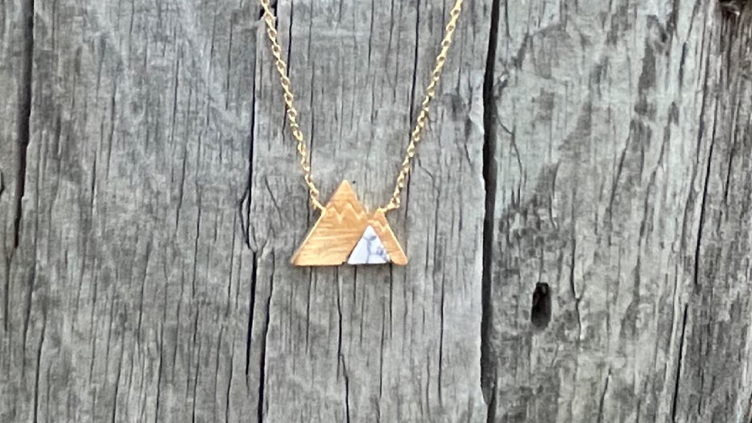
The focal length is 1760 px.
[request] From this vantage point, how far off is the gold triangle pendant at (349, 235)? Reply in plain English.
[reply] About 36.3 centimetres.
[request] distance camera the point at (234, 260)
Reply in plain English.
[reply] The point at (234, 260) sits about 36.7 centimetres away.
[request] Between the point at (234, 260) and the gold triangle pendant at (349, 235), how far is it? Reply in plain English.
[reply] I'd say 2.5 centimetres.
